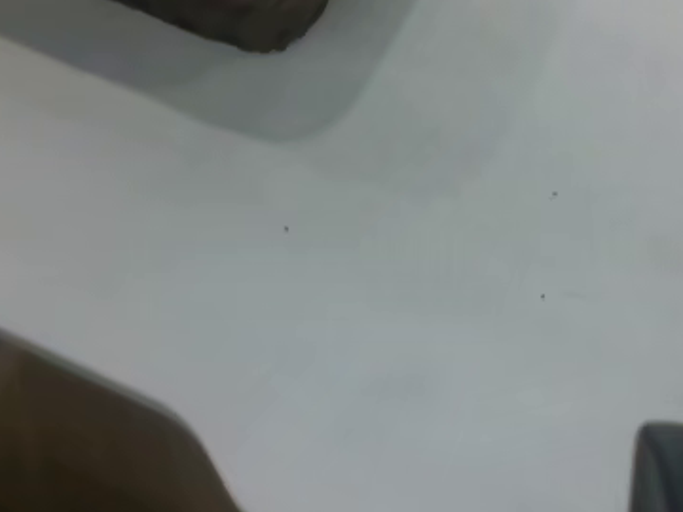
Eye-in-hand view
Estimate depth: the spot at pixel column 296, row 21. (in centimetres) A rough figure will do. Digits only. 45
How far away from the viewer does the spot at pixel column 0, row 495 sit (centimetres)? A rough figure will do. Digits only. 135
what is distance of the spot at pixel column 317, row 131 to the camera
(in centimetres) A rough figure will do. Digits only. 48
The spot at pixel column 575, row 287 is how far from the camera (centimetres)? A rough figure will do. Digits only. 45
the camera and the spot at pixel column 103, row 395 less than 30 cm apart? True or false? False.
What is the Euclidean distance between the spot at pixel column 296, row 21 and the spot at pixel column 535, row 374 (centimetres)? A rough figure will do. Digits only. 16
